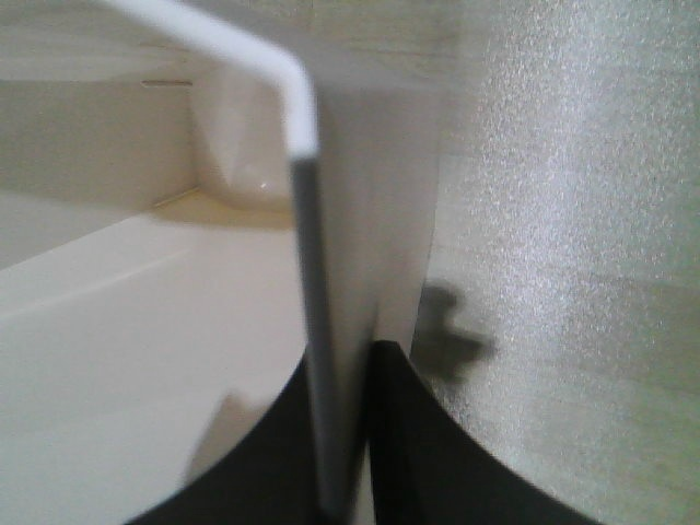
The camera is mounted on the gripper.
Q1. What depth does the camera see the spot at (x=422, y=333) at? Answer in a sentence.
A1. Relative to the camera, the spot at (x=422, y=333) sits at a depth of 71.9 cm.

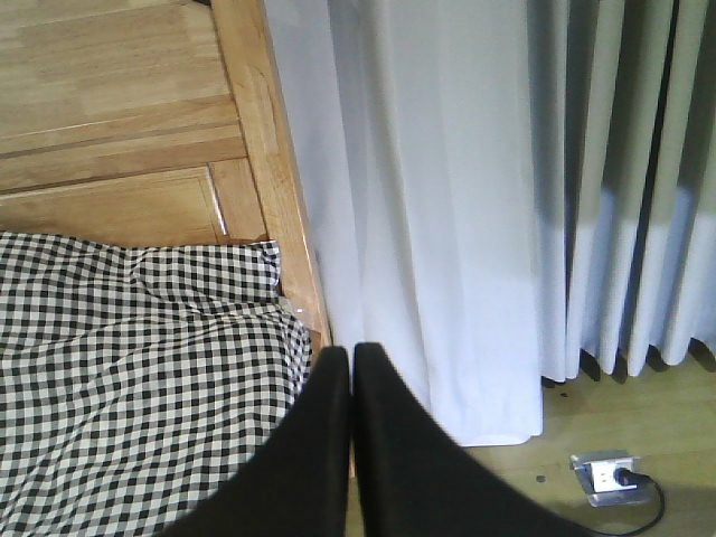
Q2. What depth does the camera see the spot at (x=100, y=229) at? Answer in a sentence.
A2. Relative to the camera, the spot at (x=100, y=229) sits at a depth of 84.6 cm.

